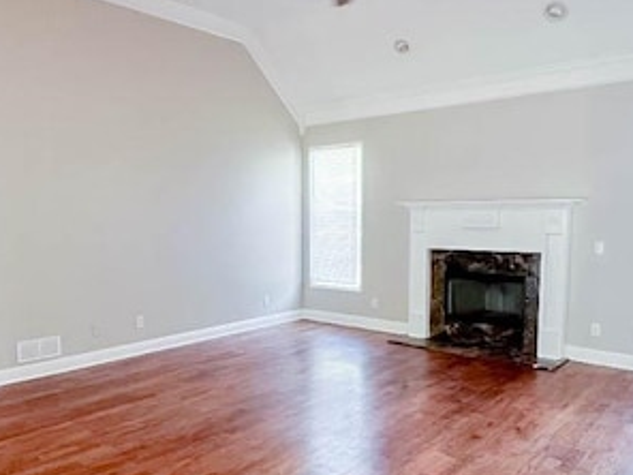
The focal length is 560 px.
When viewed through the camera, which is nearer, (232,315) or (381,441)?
(381,441)

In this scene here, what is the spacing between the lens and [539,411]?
14.2 ft

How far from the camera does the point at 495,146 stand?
254 inches

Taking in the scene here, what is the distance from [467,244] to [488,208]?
1.58 ft

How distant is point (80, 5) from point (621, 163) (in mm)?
5451

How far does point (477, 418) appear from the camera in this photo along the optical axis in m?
4.17

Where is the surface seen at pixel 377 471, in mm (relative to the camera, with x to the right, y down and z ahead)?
(356, 1404, 3273)

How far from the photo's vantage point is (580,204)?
19.1 feet

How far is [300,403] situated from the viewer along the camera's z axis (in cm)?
449

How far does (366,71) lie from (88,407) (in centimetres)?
492

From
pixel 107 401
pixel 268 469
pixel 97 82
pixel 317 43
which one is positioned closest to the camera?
pixel 268 469

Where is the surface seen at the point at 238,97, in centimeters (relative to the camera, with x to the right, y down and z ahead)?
(-100, -173, 710)

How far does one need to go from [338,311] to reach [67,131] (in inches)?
165

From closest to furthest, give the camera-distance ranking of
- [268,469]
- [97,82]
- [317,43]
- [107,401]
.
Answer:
1. [268,469]
2. [107,401]
3. [97,82]
4. [317,43]

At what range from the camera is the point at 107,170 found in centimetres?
571

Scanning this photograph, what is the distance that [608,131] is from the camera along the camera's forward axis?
18.7ft

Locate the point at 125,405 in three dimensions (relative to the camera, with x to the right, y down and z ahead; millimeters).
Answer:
(-1561, 1373, 4414)

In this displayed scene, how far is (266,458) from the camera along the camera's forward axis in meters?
3.45

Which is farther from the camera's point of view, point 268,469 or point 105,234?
point 105,234

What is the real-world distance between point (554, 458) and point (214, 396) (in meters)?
2.62

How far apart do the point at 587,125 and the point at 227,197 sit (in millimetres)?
4063

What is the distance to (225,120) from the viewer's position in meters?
6.94

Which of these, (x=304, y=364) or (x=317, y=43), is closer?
(x=304, y=364)
